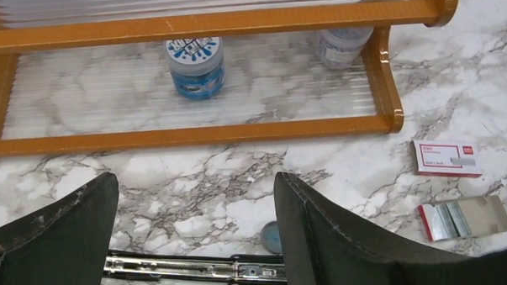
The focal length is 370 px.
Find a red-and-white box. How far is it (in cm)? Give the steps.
Position in the image: (448, 159)
Edge pixels: (417, 157), (478, 159)
Apparent size = sqrt((478 - 417)**2 + (159 - 157)**2) = 61 px
Physical size ~ 6.7 cm
Distance from the camera = focal length * physical size / apparent size = 370 * 6.7 / 61 = 40.6 cm
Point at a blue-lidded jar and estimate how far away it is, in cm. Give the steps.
Position in the image: (195, 56)
Edge pixels: (170, 71), (223, 67)
Apparent size = sqrt((223 - 170)**2 + (71 - 67)**2) = 53 px
Physical size ~ 5.9 cm
Distance from the camera = focal length * physical size / apparent size = 370 * 5.9 / 53 = 41.2 cm
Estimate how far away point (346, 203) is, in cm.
39.8
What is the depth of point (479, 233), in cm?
37.2
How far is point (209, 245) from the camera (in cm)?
38.7
